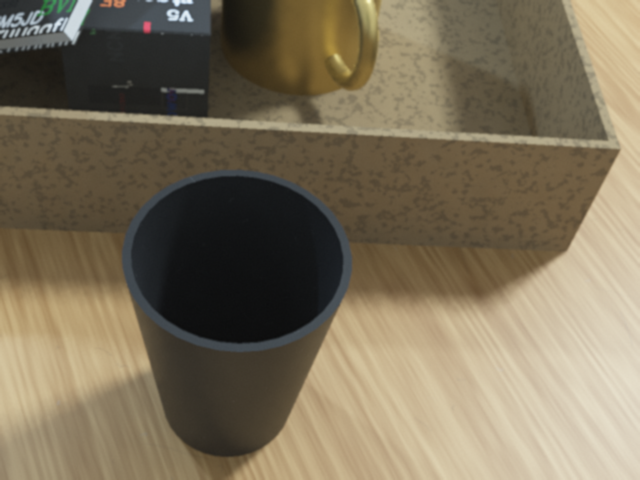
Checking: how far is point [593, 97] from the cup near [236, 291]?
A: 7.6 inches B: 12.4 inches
A: 7.6 inches
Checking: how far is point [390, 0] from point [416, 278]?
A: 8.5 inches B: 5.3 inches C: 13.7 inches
A: 8.5 inches
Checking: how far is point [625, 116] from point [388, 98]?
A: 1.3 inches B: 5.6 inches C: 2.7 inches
B: 5.6 inches
